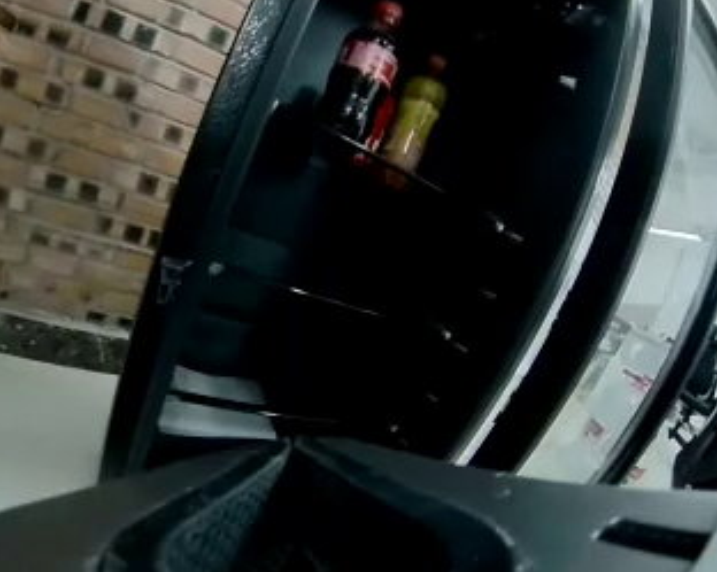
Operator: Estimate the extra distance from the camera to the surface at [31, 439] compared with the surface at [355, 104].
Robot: 0.122 meters.
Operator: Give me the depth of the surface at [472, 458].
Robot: 0.468 meters.
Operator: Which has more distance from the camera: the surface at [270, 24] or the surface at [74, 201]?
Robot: The surface at [74, 201].
